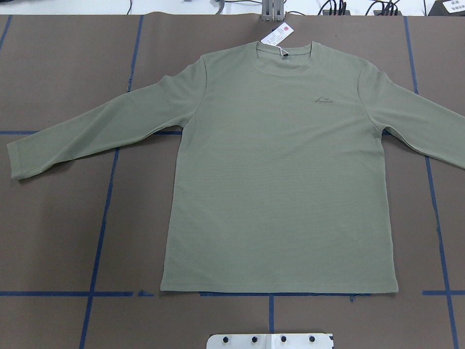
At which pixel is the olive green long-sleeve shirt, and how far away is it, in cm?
(279, 184), 85.0 cm
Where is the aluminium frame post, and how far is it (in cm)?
(272, 9), 99.0 cm
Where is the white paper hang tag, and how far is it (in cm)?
(281, 32), 101.9 cm
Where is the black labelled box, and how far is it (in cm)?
(440, 8), 111.2 cm
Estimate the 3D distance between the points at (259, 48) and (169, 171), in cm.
43.9
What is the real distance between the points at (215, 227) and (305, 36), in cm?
62.5
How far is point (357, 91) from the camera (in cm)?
93.8
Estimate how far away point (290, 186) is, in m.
0.85
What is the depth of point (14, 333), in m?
0.72
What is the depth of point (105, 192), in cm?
83.2
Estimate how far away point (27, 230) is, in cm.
79.7
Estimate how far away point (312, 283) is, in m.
0.76
